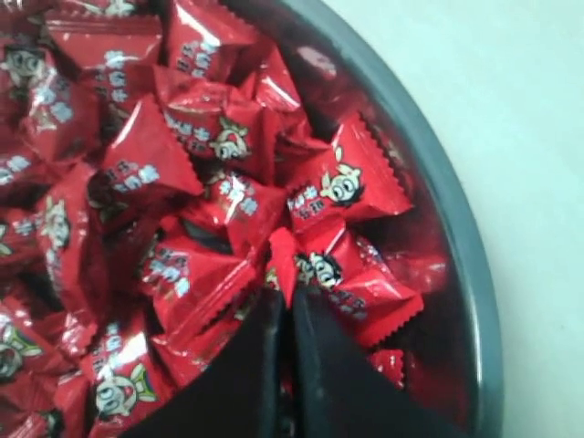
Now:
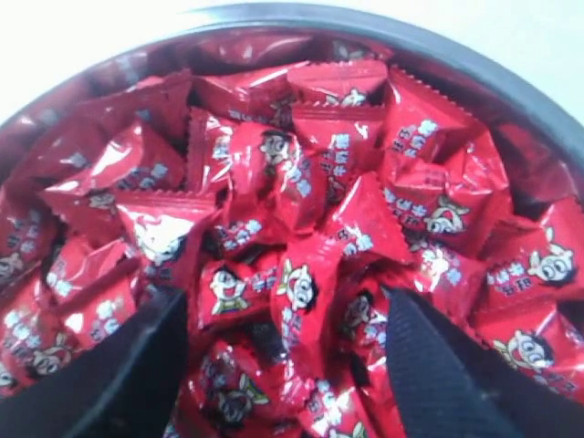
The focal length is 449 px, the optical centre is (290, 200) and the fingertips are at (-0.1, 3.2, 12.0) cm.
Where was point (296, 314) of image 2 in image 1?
[56, 254]
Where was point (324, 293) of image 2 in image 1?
[76, 227]
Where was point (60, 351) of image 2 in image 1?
out of view
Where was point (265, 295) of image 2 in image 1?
[34, 238]
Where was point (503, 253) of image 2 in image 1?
[298, 177]
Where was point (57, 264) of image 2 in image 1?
out of view
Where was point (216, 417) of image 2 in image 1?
out of view
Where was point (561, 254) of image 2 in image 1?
[349, 173]
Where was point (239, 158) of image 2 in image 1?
out of view
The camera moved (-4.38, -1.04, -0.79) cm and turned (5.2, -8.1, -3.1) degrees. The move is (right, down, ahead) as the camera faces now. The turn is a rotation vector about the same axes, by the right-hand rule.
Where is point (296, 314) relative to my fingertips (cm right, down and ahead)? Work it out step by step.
Same point in image 1: (56, 254)
Lens distortion: small
Without the rotation = (56, 254) rotated by (-5.2, 8.1, 3.1) degrees = (126, 281)
Shift in x = 126 - 296 = -170 px
Pixels from centre = 126 - 290 = -164 px
Depth = (focal length · move right - pixels from centre · move ahead) / shift = (449 · (-4.38) - (-164) · (-0.79)) / (-170) = (-1966.62 - 129.56) / (-170) = -2096.18 / (-170) = 12.3 cm
Right of the camera = (x - centre x) · depth / focal length = (296 - 290) · 12.3 / 449 = 0.2 cm
Down from the camera = (y - centre y) · depth / focal length = (314 - 200) · 12.3 / 449 = 3.1 cm
Offset = (right, down, depth) - fingertips = (0.2, 3.1, 12.3) - (-0.1, 3.2, 12.0) = (0.3, -0.1, 0.3) cm
Would the fingertips close on that exact spot? yes
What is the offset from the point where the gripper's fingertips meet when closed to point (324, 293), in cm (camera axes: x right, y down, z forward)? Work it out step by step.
Same point in image 1: (76, 227)
Lens distortion: small
Without the rotation = (76, 227) rotated by (-5.2, 8.1, 3.1) degrees = (146, 256)
Shift in x = 146 - 324 = -178 px
Pixels from centre = 146 - 290 = -144 px
Depth = (focal length · move right - pixels from centre · move ahead) / shift = (449 · (-4.38) - (-144) · (-0.79)) / (-178) = (-1966.62 - 113.76) / (-178) = -2080.38 / (-178) = 11.7 cm
Right of the camera = (x - centre x) · depth / focal length = (324 - 290) · 11.7 / 449 = 0.9 cm
Down from the camera = (y - centre y) · depth / focal length = (293 - 200) · 11.7 / 449 = 2.4 cm
Offset = (right, down, depth) - fingertips = (0.9, 2.4, 11.7) - (-0.1, 3.2, 12.0) = (1.0, -0.8, -0.3) cm
Would the fingertips close on that exact spot? yes
